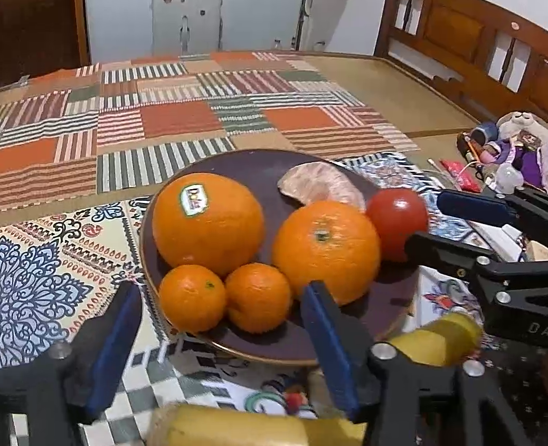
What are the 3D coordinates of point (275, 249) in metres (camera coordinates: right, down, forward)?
(0.001, 0.015, 0.185)

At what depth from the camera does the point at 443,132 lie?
942 millimetres

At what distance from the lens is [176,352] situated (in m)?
0.172

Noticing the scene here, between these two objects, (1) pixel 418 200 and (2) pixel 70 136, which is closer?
(1) pixel 418 200

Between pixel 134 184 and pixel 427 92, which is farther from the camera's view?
pixel 427 92

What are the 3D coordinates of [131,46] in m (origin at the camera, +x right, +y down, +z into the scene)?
(-0.846, -1.089, 1.641)

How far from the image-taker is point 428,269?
9.69 inches

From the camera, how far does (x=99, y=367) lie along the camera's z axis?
0.221ft

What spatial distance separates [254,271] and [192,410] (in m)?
0.075

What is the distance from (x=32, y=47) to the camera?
1.690 metres

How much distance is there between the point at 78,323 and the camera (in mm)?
170

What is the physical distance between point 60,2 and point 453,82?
8.398 ft

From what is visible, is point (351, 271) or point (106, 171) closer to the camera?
point (351, 271)

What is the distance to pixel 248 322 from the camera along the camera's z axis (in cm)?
16.1

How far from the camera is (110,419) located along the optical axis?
133 mm

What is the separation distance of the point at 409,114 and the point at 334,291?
1012 mm

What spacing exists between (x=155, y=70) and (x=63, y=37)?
165.9 cm

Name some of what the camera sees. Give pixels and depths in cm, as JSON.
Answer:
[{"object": "dark plate", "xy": [396, 313], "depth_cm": 18.3}, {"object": "sticker", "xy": [194, 199], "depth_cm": 16.6}, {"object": "patterned cloth", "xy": [1, 302], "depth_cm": 16.3}]
